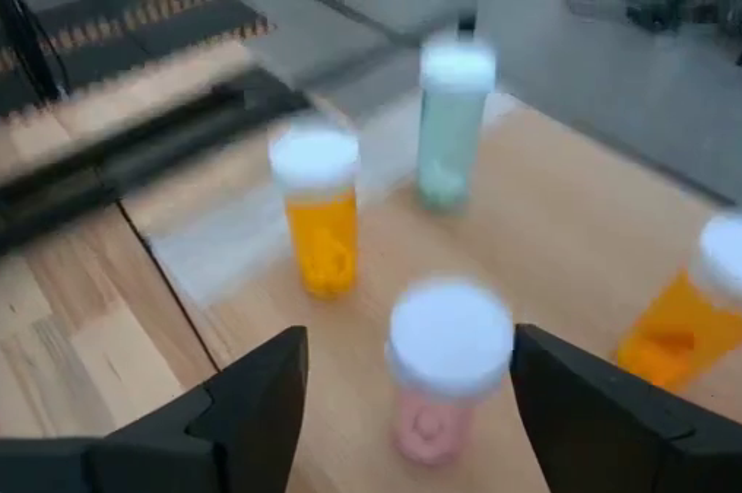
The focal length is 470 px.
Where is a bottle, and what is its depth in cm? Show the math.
Pixel: (313, 153)
Endpoints: (285, 210), (355, 210)
Size in the image = 355 - 285 = 70 px
True size ≈ 2.2 cm
Distance from the camera = focal length · true size / size in the image = 470 · 2.2 / 70 = 14.8 cm
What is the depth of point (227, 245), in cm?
19.5
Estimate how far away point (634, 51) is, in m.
2.264
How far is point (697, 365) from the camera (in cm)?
13.8
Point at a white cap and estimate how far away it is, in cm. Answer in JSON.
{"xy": [450, 349], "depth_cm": 9.7}
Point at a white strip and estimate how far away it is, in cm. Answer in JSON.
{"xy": [232, 242], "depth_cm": 19.6}
